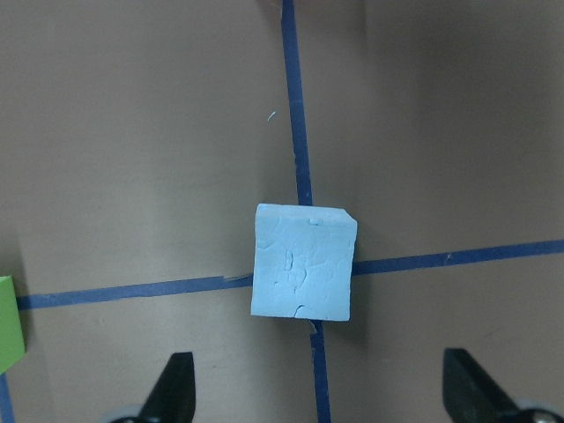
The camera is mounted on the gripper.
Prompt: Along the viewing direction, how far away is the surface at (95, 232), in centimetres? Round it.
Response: Roughly 29 centimetres

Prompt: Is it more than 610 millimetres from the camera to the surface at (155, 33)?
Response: Nope

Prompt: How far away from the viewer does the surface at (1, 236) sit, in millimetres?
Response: Roughly 291 millimetres

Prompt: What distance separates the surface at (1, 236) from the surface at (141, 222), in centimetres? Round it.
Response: Roughly 10 centimetres

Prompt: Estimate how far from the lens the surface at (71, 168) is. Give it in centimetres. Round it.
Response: Roughly 29 centimetres

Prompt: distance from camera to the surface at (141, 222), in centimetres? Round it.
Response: Roughly 29 centimetres

